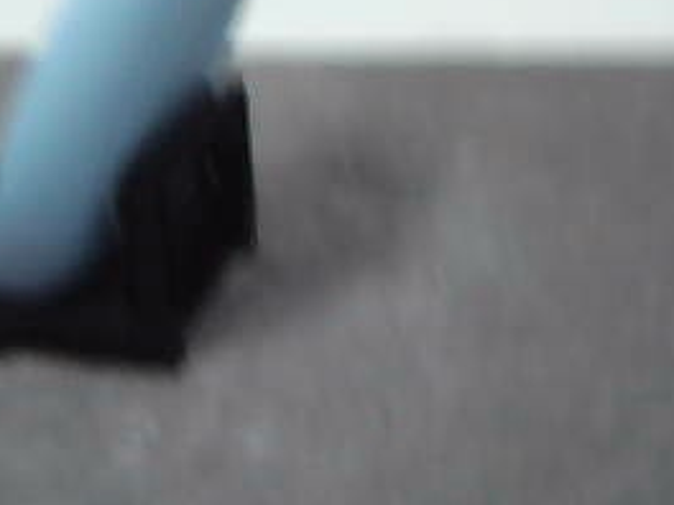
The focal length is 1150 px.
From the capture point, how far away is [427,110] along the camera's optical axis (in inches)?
26.48

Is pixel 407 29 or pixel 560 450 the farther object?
pixel 407 29

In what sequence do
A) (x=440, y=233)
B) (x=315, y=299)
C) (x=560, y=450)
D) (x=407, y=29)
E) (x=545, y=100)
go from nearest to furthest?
(x=560, y=450), (x=315, y=299), (x=440, y=233), (x=545, y=100), (x=407, y=29)

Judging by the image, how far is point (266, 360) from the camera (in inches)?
16.78

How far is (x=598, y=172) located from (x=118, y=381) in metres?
0.274

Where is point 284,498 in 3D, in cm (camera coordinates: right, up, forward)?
(-1.6, -7.6, 35.1)

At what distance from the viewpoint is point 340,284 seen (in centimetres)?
48.1

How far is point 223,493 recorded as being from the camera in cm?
35.4

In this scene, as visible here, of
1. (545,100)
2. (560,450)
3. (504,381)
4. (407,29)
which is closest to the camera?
(560,450)

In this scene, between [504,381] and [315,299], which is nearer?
[504,381]

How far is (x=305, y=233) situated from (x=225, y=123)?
7.6 cm

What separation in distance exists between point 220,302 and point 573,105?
0.282 meters

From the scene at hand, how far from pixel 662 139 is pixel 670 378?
0.234 metres

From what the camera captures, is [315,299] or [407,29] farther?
[407,29]

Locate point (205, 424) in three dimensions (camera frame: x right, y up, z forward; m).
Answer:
(-0.045, -0.059, 0.389)

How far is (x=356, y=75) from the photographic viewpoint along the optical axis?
74.4 cm

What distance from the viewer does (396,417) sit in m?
0.392

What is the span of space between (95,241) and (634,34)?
17.70 inches

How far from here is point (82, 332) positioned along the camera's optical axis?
42.4 cm

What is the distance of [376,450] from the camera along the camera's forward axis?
373mm

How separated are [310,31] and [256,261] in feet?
1.052

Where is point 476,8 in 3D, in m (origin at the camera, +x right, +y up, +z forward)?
(0.086, 0.153, 0.761)

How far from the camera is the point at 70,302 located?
429mm
